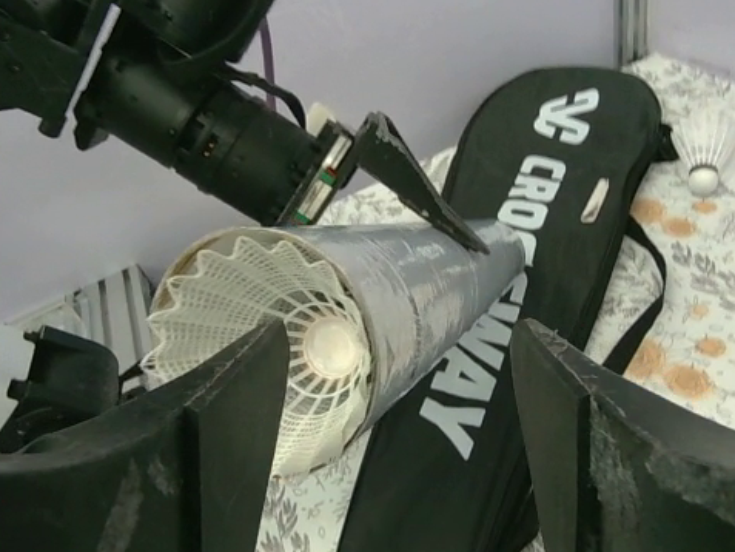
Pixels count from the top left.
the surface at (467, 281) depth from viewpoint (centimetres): 26.7
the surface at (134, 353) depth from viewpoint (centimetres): 62.4
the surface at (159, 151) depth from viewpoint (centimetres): 31.1
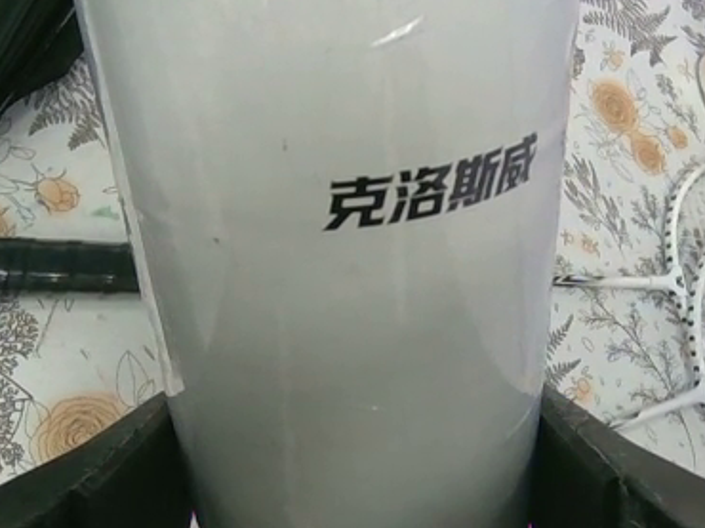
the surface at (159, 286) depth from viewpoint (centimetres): 10.0
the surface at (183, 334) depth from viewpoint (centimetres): 10.0
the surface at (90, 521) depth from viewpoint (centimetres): 8.8
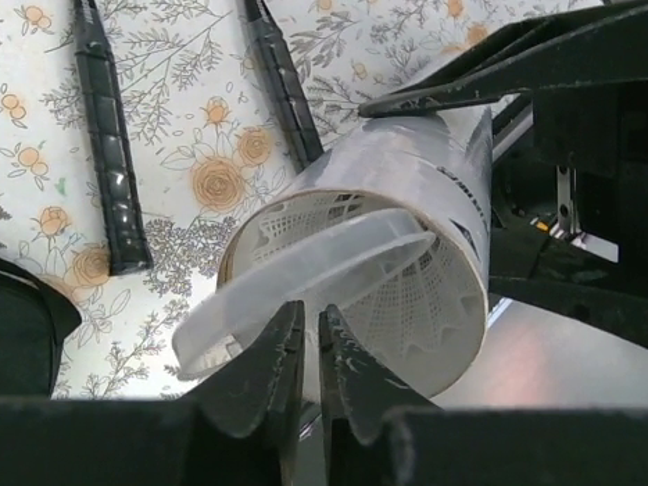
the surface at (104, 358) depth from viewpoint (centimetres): 36.8
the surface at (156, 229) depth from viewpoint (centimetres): 38.5
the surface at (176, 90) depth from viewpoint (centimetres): 39.2
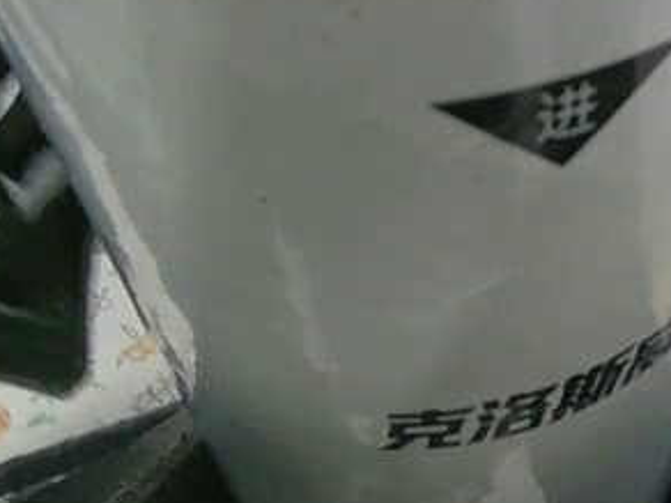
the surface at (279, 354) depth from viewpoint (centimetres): 7.6
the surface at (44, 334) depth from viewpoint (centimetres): 27.5
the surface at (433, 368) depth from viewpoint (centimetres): 7.3
